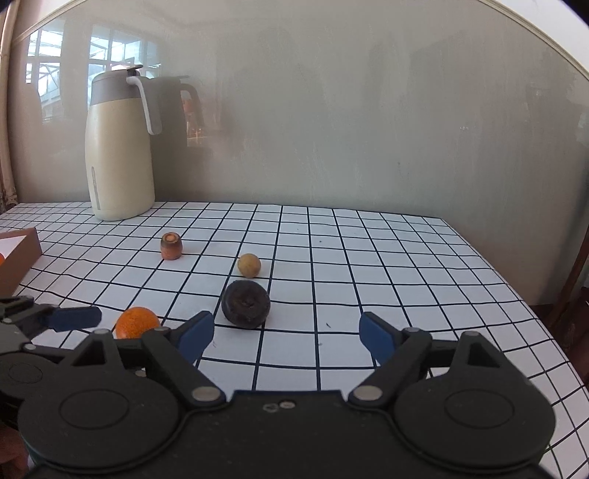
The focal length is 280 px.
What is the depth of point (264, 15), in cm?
37.0
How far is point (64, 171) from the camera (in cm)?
51.7
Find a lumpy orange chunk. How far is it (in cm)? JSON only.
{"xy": [136, 320], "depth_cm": 18.6}
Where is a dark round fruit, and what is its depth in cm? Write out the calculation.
Position in the image: (246, 301)
Opposite edges: (223, 294), (268, 313)
Apparent size = sqrt((268 - 223)^2 + (313 - 294)^2) = 49 px
Real size: about 4.2 cm
Depth = focal length * real size / apparent size = 280 * 4.2 / 49 = 24.0 cm
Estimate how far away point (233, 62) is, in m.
0.418
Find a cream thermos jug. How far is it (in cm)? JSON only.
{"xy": [123, 114], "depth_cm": 35.5}
